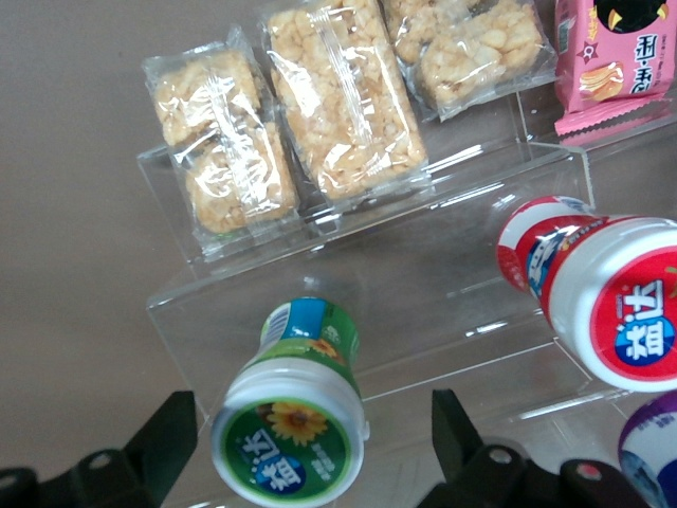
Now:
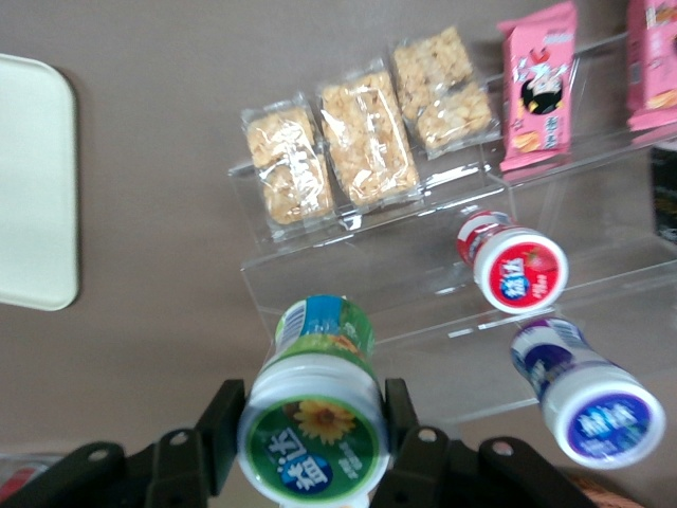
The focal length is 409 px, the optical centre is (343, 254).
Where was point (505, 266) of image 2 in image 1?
[628, 298]
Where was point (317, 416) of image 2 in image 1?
moved
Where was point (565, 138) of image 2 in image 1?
[666, 72]
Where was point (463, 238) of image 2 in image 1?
[511, 244]
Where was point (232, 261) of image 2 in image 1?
[160, 291]
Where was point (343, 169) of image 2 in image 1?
[308, 145]
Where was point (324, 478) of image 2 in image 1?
moved
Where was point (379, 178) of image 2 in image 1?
[364, 154]
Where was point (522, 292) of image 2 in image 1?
[656, 349]
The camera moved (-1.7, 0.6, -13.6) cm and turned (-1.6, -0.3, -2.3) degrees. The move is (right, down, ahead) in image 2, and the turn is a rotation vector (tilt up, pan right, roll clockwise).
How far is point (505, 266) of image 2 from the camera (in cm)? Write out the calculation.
In image 1: (628, 298)
Lens distortion: small
With the camera's turn undone = (628, 298) rotated by (1.6, 0.3, 2.3) degrees = (629, 298)
Disparity in x = 629 − 505 = 124 px
Pixels from centre = 629 − 343 = 286 px
Depth = (focal length × move right − pixels from centre × move ahead) ÷ disparity = (409 × (-1.7) − 286 × (-13.6)) ÷ 124 = (-695.3 − (-3889.6)) ÷ 124 = 3194.3 ÷ 124 = 25.8 cm
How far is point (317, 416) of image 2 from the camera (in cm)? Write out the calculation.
In image 1: it moved, so can't triangulate
Depth by eye ≈ 13.4 cm
